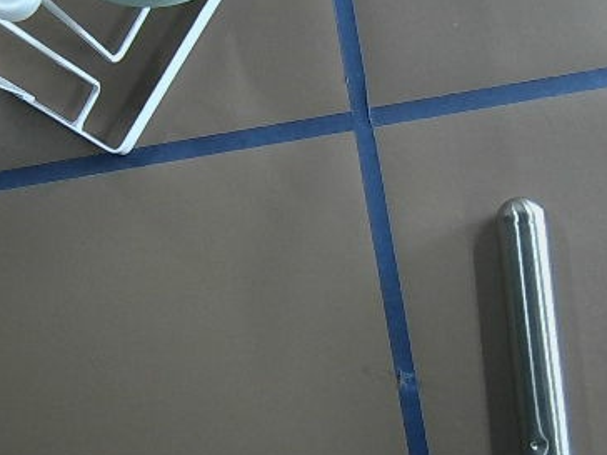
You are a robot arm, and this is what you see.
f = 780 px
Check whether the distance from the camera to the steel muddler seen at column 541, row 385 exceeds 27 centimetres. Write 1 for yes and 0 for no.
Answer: 1
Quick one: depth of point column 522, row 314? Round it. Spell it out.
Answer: thirty-seven centimetres
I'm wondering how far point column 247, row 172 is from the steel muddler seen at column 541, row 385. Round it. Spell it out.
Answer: eighteen centimetres
